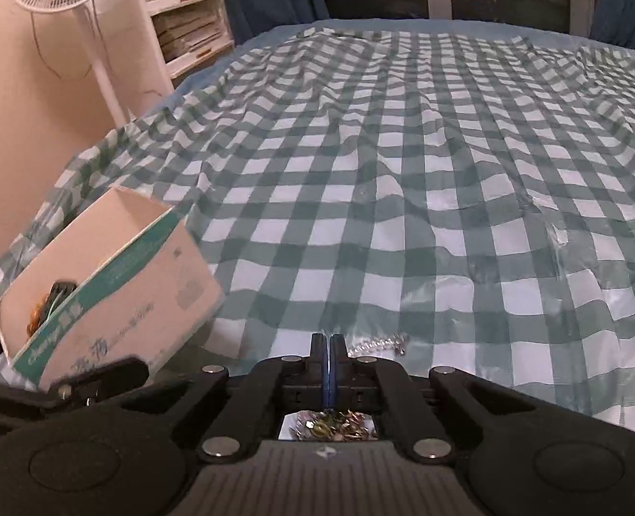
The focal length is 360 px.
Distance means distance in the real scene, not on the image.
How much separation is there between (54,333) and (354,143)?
1.258ft

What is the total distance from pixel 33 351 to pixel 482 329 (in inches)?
10.75

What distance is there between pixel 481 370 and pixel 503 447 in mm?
187

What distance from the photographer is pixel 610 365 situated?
0.567 feet

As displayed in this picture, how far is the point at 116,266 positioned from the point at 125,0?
1.10m

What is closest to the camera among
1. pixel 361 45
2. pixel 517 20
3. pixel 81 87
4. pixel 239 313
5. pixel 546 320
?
pixel 546 320

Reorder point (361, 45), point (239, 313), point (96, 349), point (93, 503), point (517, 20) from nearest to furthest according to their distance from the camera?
point (93, 503) → point (96, 349) → point (239, 313) → point (361, 45) → point (517, 20)

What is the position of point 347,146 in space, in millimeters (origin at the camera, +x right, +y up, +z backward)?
(37, 138, -432)

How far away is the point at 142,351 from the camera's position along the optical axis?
0.17 metres

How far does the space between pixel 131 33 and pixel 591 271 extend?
1.23 m

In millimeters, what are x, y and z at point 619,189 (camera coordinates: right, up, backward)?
(348, 79, -302)

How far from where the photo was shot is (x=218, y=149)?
19.24 inches

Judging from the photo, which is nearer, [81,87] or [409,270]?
[409,270]

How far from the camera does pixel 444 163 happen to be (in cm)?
37.7

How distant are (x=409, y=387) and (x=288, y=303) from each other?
21.2 centimetres

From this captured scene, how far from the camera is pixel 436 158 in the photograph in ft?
1.27

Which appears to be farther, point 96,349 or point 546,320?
point 546,320

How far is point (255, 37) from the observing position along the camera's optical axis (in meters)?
1.13

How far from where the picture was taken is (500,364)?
21.4cm

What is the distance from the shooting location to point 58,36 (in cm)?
73.0

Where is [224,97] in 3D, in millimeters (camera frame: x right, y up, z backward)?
(-191, 324, -663)

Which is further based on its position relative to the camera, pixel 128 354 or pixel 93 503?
pixel 128 354

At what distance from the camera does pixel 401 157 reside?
0.40 m
